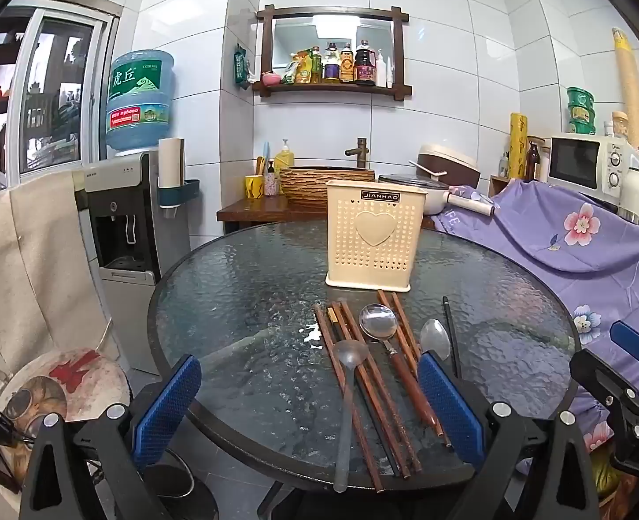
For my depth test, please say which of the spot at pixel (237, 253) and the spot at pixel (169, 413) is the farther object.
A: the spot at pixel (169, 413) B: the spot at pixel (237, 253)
B
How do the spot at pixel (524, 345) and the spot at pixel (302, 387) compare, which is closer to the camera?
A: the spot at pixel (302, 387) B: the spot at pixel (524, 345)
A
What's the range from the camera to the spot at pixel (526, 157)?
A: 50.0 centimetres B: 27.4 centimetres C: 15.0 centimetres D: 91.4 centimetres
D
